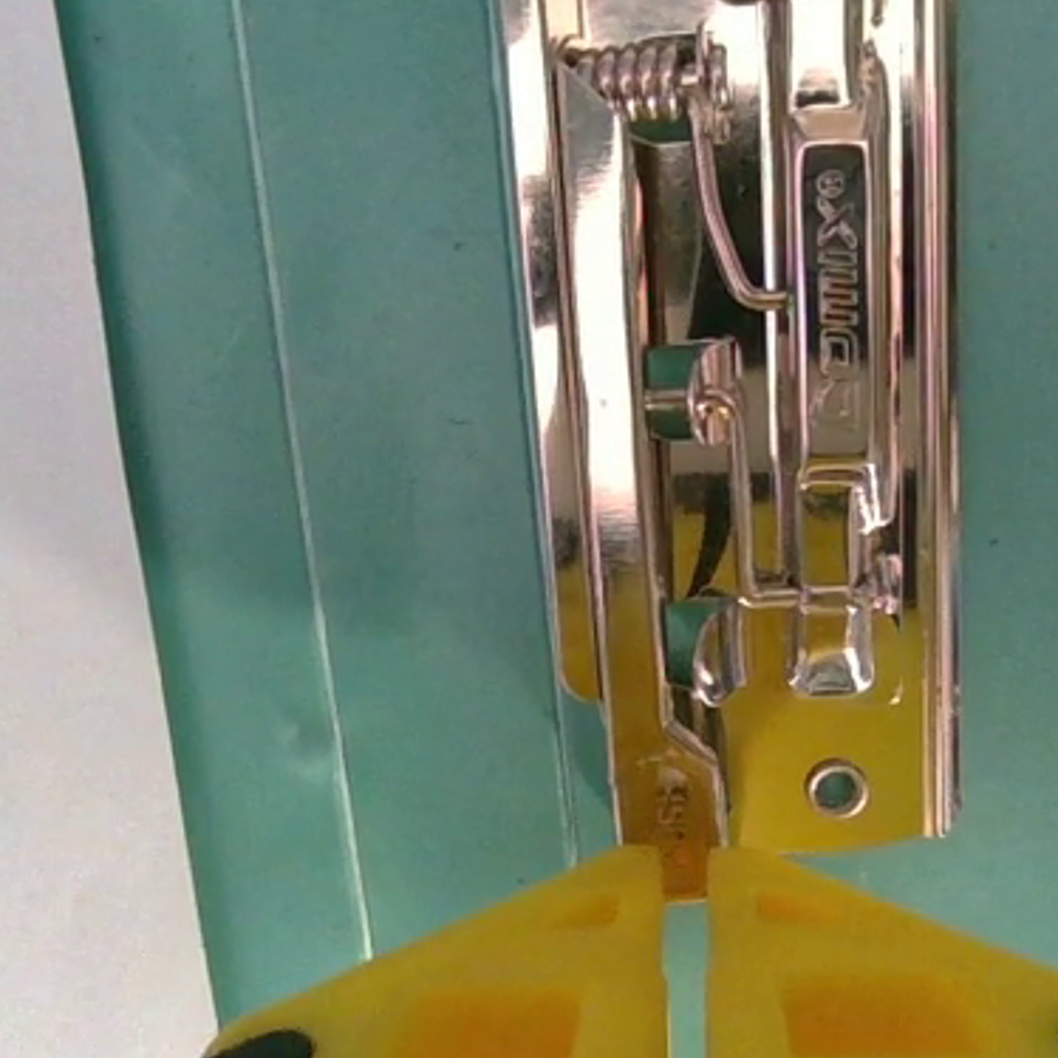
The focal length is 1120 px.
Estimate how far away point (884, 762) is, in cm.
9.7
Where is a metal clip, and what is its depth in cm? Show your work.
Pixel: (731, 125)
Endpoints: (529, 355), (950, 351)
Span in pixels = √((950 − 529)² + (355 − 351)²) = 421 px
Physical span ≈ 3.5 cm
Distance = focal length × physical span / span in pixels = 1120 × 3.5 / 421 = 9.3 cm
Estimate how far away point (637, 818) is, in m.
0.099
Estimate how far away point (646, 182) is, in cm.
8.9
